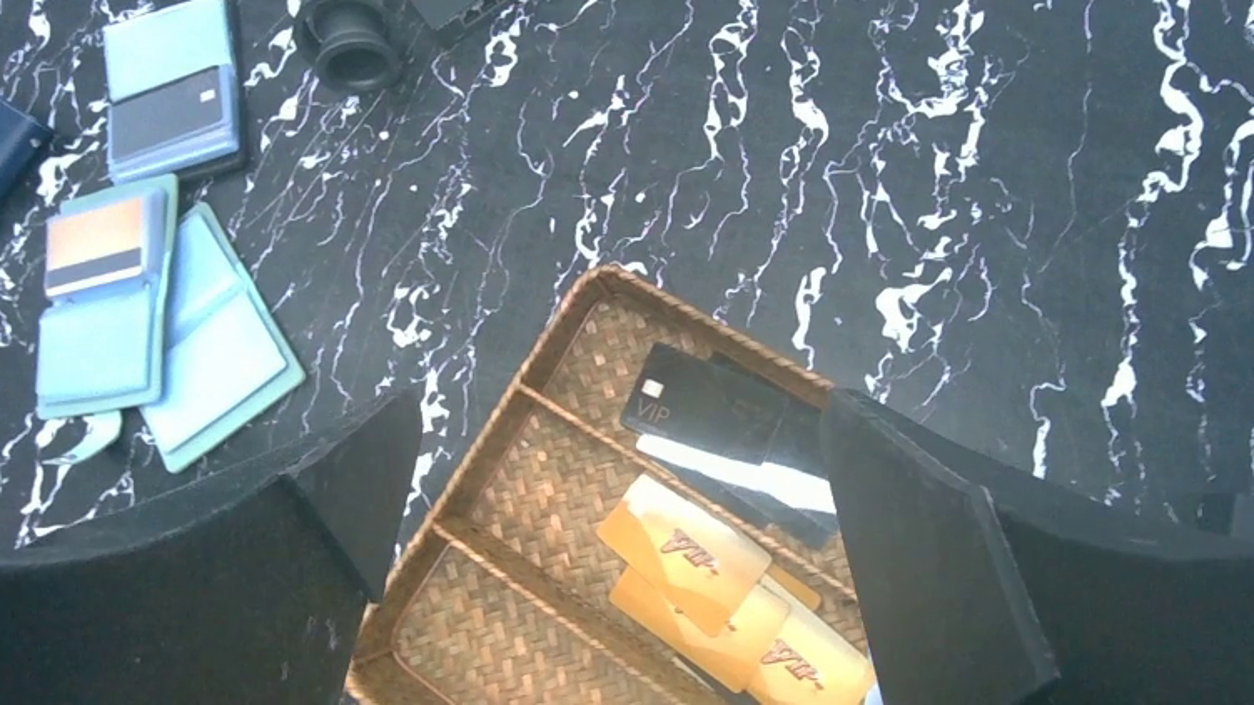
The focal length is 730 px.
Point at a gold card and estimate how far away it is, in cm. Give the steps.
Location: (698, 562)
Edge pixels: (620, 501), (743, 598)
Size in pixels = √((743 - 620)² + (598 - 501)²) = 157 px
Actual size ≈ 8.5 cm
Depth = focal length · actual size / size in pixels = 730 · 8.5 / 157 = 39.5 cm
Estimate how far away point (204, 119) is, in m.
0.508
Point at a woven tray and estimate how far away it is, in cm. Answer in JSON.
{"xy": [496, 628], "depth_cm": 40.8}
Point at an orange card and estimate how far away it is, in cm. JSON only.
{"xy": [728, 650], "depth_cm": 38.5}
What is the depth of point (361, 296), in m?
0.475
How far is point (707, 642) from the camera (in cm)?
38.8
